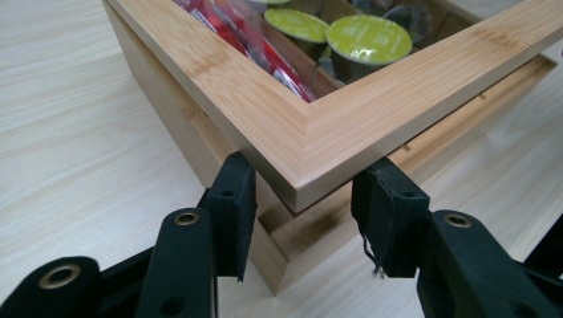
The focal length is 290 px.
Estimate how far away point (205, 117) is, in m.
0.128
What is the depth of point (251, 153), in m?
0.086
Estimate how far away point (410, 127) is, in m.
0.093
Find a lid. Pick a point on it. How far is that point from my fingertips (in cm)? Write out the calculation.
Where the fingertips would meet: pixel (306, 178), depth ~ 11.4 cm
Lid: pixel (368, 39), depth ~ 17.8 cm
Forward = object depth - fingertip depth = 17.8 - 11.4 = 6.4 cm
Right of the fingertips ~ 4.4 cm
Down from the fingertips ~ -8.2 cm
Straight-line distance = sqrt(forward**2 + right**2 + down**2) = sqrt(6.4**2 + 4.4**2 + (-8.2)**2) = 11.3 cm
